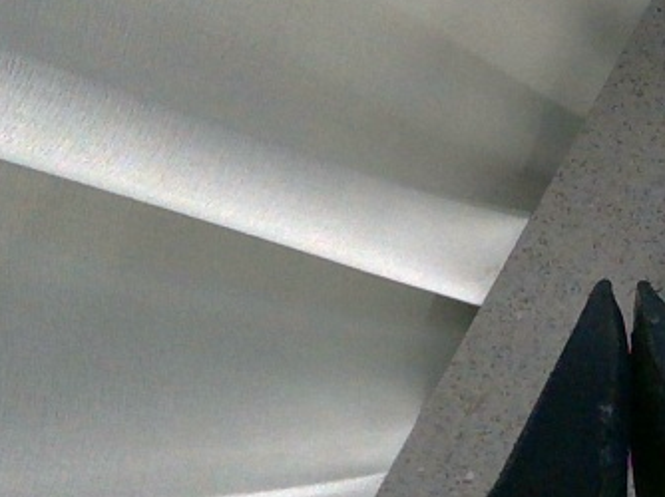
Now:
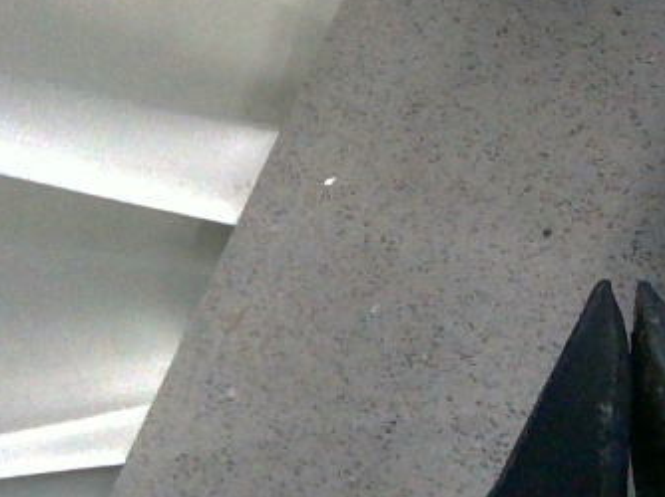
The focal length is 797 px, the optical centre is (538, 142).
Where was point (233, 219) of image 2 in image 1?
[479, 301]
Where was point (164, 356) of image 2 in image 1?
[403, 428]
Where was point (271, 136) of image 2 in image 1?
[521, 222]
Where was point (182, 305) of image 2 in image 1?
[424, 379]
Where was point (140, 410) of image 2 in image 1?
[377, 477]
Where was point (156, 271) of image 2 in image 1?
[403, 343]
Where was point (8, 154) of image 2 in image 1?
[312, 235]
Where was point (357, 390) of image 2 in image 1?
hidden
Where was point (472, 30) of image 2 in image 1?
out of view
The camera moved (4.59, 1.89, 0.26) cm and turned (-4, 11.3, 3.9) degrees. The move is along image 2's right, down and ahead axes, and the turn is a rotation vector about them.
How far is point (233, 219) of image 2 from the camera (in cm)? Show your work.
In image 1: (479, 301)
Lens distortion: small
With the camera's turn undone = (479, 301) rotated by (4, -11.3, -3.9) degrees = (328, 257)
Shift in x = 328 − 233 = 95 px
Pixels from centre = 328 − 538 = -210 px
Depth = (focal length × move right − pixels from centre × move ahead) ÷ shift = (797 × 4.59 − (-210) × 0.26) ÷ 95 = (3658.23 − (-54.6)) ÷ 95 = 3712.83 ÷ 95 = 39.1 cm
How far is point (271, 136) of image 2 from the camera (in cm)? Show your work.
In image 1: (521, 222)
Lens distortion: small
With the camera's turn undone = (521, 222) rotated by (4, -11.3, -3.9) degrees = (365, 174)
Shift in x = 365 − 271 = 94 px
Pixels from centre = 365 − 538 = -173 px
Depth = (focal length × move right − pixels from centre × move ahead) ÷ shift = (797 × 4.59 − (-173) × 0.26) ÷ 94 = (3658.23 − (-44.98)) ÷ 94 = 3703.21 ÷ 94 = 39.4 cm
